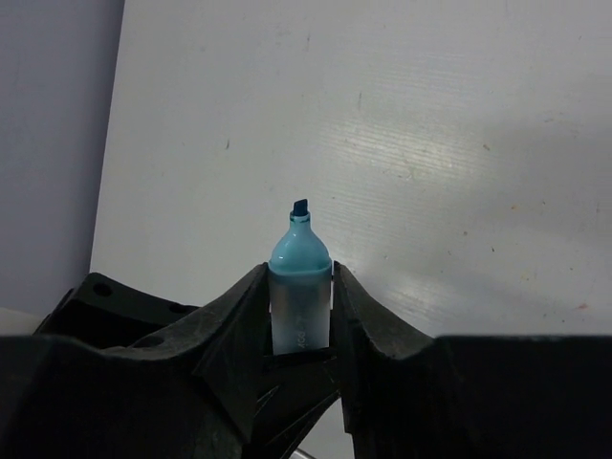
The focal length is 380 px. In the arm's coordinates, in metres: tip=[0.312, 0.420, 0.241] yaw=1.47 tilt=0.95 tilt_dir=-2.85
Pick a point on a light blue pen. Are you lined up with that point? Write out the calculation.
Light blue pen: at (300, 262)
Going straight down, the gripper lands at: (300, 274)
Error right in the image ≈ 0.006 m
Error up in the image ≈ 0.006 m
Image right, in the arm's axes = (cos(yaw), sin(yaw)) = (cos(1.47), sin(1.47)) = (0.101, 0.995)
Image up, in the arm's axes = (-sin(yaw), cos(yaw)) = (-0.995, 0.101)
Move = error right × image right + error up × image up = 0.006 × (0.101, 0.995) + 0.006 × (-0.995, 0.101) = (-0.005, 0.007) m
New position = tip + move = (0.312, 0.420) + (-0.005, 0.007) = (0.307, 0.427) m
Distance to move = √((-0.005)² + 0.007²) = 0.009 m
Lined up (within 0.02 m)? 0.009 < 0.02, so yes
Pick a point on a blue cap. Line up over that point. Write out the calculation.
Blue cap: at (300, 206)
Going straight down, the gripper lands at: (300, 274)
Error right in the image ≈ 0.008 m
Error up in the image ≈ 0.027 m
Image right, in the arm's axes = (cos(yaw), sin(yaw)) = (cos(1.47), sin(1.47)) = (0.101, 0.995)
Image up, in the arm's axes = (-sin(yaw), cos(yaw)) = (-0.995, 0.101)
Move = error right × image right + error up × image up = 0.008 × (0.101, 0.995) + 0.027 × (-0.995, 0.101) = (-0.026, 0.011) m
New position = tip + move = (0.312, 0.420) + (-0.026, 0.011) = (0.286, 0.431) m
Distance to move = √((-0.026)² + 0.011²) = 0.028 m
Lined up before moving (within 0.02 m)? 0.028 ≥ 0.02, so no
